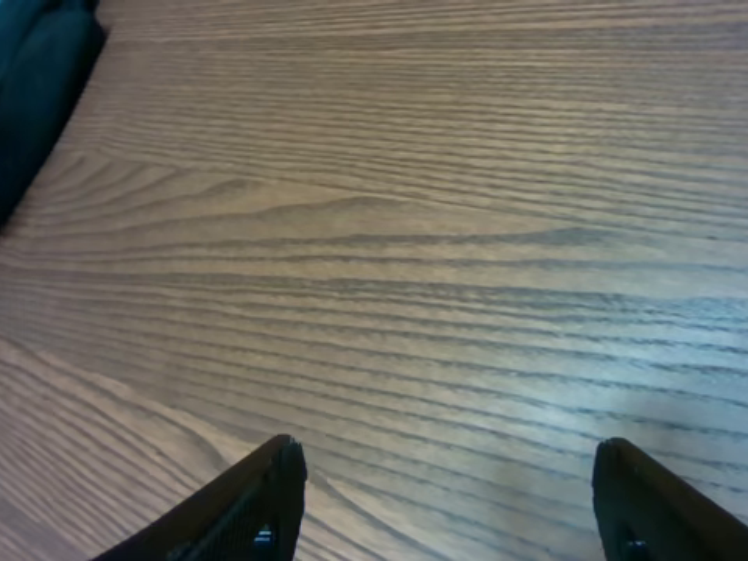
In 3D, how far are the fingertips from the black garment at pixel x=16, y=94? 433mm
